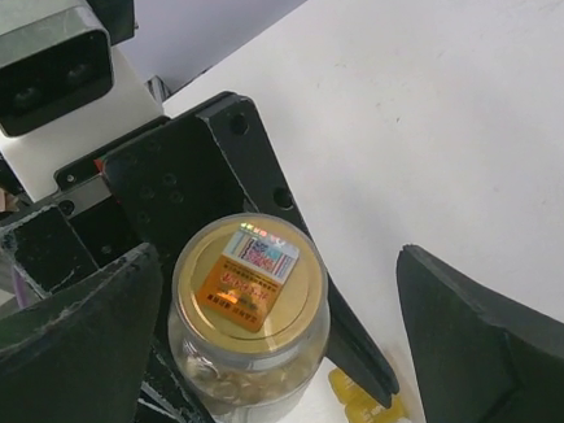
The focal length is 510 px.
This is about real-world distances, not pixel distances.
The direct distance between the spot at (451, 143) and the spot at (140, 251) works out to 16.1 inches.
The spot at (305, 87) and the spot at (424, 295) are 21.0 inches apart.
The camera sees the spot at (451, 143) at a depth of 19.0 inches.
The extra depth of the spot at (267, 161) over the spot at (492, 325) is 4.2 inches.
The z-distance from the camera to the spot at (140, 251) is 5.4 inches.
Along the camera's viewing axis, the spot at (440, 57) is 21.3 inches out.
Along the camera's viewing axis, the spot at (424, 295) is 4.7 inches out.
